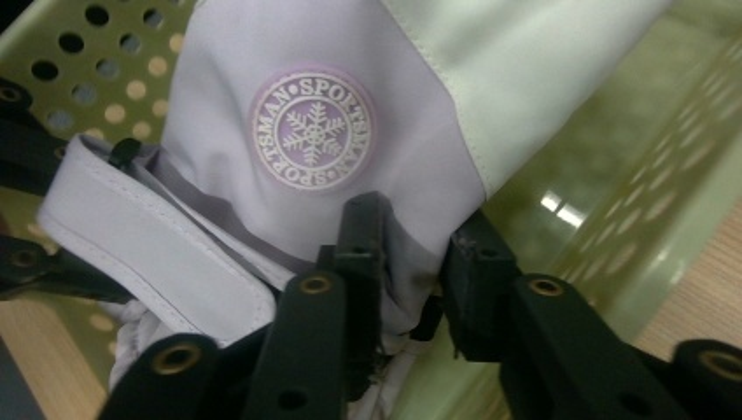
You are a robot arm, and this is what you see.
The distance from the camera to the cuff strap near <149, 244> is 3.4 inches.
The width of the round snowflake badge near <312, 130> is 1.1 inches.
